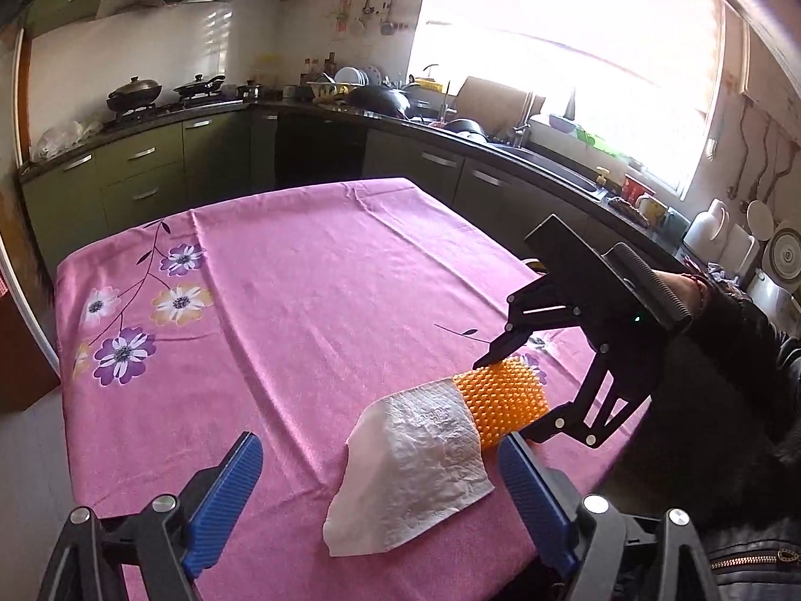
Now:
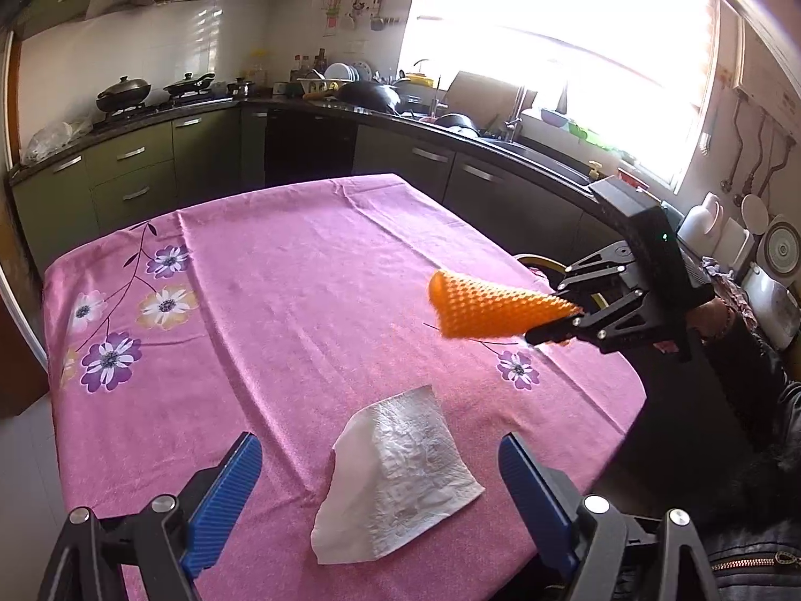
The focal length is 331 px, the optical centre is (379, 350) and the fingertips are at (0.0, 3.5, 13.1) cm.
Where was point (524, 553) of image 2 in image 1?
[529, 550]
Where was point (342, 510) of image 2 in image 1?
[353, 502]
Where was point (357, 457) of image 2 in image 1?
[368, 449]
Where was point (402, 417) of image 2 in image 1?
[417, 410]
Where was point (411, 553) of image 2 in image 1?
[421, 546]
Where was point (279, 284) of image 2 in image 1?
[292, 284]
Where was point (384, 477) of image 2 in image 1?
[395, 469]
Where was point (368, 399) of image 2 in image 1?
[380, 395]
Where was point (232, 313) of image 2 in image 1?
[246, 311]
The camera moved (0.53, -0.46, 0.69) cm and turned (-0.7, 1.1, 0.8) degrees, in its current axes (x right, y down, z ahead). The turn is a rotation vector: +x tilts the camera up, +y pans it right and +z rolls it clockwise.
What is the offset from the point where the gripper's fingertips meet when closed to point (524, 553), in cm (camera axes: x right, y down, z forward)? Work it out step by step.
Same point in image 1: (529, 550)
Lens distortion: too large to triangulate
Depth by eye ≈ 18.1 cm
Right of the camera ≈ 10.1 cm
Down from the camera ≈ 14.1 cm
Offset = (right, down, depth) - fingertips = (10.1, 14.1, 18.1) - (0.0, 3.5, 13.1) = (10.1, 10.6, 5.0) cm
Would closing now pinch that exact spot? no
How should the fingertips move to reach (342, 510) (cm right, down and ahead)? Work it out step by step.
Same point in image 1: (353, 502)
Lens distortion: too large to triangulate
Depth by eye ≈ 16.8 cm
Right of the camera ≈ -2.1 cm
Down from the camera ≈ 8.9 cm
Offset = (right, down, depth) - fingertips = (-2.1, 8.9, 16.8) - (0.0, 3.5, 13.1) = (-2.1, 5.4, 3.7) cm
Would closing now pinch that exact spot? no
